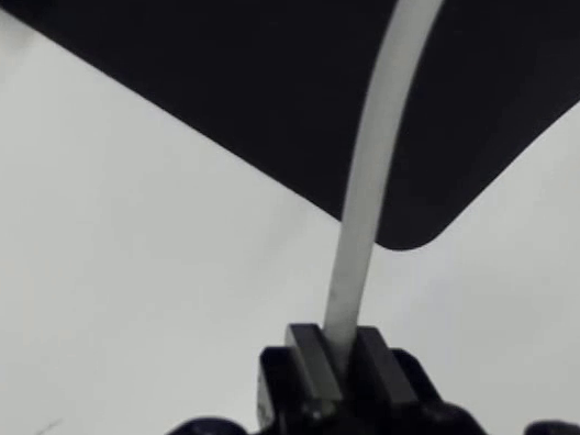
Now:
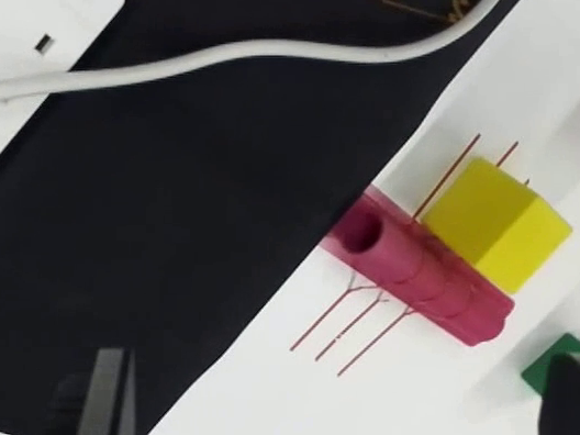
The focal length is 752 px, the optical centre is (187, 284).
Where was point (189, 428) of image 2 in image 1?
[516, 221]
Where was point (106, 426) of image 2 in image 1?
on the gripper
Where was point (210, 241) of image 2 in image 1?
out of view
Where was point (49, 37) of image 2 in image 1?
out of view
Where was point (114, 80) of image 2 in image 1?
out of view
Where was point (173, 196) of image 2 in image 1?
out of view
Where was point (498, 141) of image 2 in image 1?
out of view
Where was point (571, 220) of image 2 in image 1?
out of view
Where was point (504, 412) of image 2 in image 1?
out of view
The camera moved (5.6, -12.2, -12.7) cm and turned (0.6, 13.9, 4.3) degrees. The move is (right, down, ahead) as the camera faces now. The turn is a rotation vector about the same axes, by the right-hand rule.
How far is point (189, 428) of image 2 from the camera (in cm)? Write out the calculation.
Match in image 1: (516, 221)
Lens distortion: small
With the camera's turn undone = (516, 221) rotated by (-0.6, -13.9, -4.3) degrees = (311, 217)
Disparity in y = 217 - 428 = -211 px
Pixels from centre = 217 - 284 = -67 px
Depth = (focal length × move down - pixels from centre × move ahead) / disparity = (752 × (-12.2) - (-67) × (-12.7)) / (-211) = (-9174.4 - 850.9) / (-211) = -10025.3 / (-211) = 47.5 cm
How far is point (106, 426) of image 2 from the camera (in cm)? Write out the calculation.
Match in image 1: it moves with the camera, so can't triangulate
Depth by eye ≈ 12.4 cm
